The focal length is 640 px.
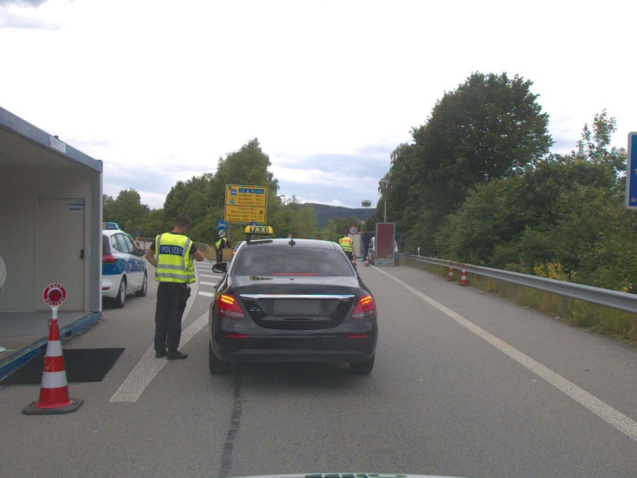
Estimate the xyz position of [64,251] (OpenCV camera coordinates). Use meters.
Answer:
(-4.67, 0.22, 11.84)

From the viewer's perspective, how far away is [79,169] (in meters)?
11.8

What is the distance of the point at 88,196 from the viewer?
11.8 m

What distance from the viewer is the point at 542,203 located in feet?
78.4

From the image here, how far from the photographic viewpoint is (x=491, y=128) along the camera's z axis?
4018 centimetres

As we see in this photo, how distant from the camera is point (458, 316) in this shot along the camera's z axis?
13.0 metres

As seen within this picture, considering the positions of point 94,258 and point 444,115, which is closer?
point 94,258

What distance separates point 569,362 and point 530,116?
36454 mm

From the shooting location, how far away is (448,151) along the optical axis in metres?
41.8

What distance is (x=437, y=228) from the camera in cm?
4382

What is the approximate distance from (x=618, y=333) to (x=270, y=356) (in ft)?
23.8

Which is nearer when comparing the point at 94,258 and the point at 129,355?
the point at 129,355

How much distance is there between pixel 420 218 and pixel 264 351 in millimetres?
48289

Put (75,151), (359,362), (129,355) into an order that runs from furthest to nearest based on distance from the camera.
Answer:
1. (75,151)
2. (129,355)
3. (359,362)

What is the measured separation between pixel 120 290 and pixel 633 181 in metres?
10.8

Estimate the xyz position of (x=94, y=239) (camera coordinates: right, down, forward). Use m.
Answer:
(-4.12, 0.01, 11.83)

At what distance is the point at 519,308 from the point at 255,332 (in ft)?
33.7

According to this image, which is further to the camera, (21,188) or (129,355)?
(21,188)

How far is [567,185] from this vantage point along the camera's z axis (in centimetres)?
2419

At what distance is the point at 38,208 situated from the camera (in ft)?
38.6

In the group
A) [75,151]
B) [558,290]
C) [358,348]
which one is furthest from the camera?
[558,290]

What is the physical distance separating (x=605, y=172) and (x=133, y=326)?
62.1 feet

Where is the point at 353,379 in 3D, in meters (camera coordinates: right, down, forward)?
(0.34, 1.30, 6.28)
